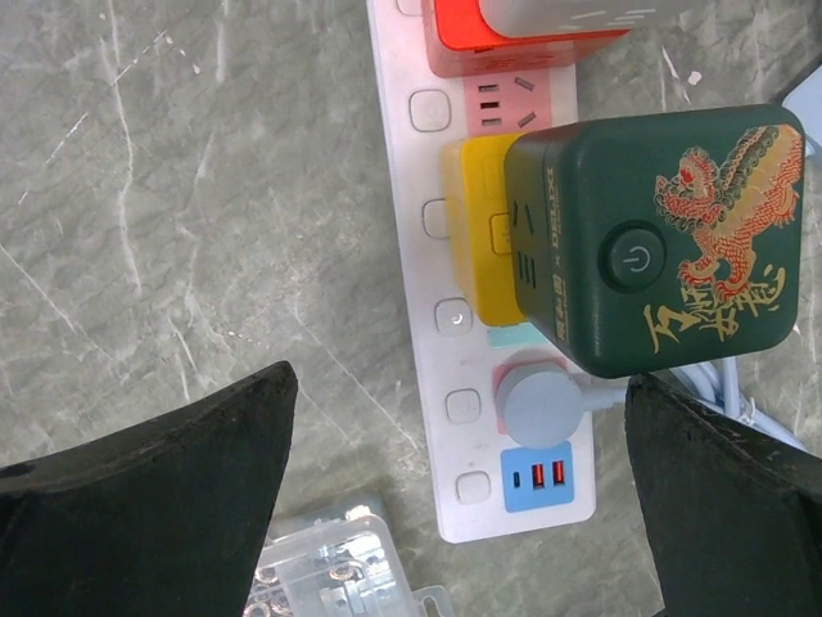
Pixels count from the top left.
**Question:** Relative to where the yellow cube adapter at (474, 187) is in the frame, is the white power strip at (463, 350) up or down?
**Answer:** down

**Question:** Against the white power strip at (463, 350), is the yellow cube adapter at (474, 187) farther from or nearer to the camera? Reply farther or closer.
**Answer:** closer

